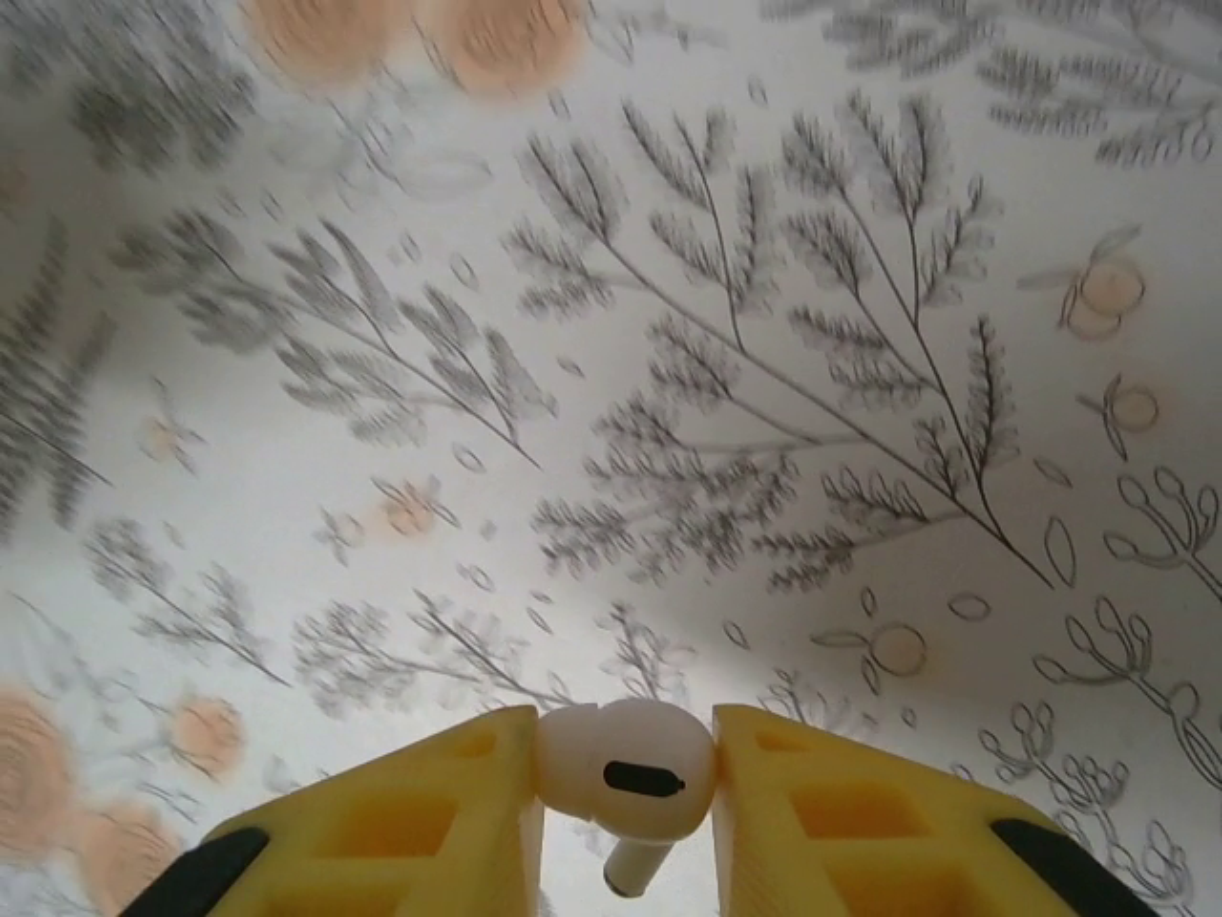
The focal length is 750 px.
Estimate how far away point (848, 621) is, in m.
0.131
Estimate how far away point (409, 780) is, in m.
0.072
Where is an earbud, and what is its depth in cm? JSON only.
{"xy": [625, 765], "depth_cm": 8.0}
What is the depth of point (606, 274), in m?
0.141
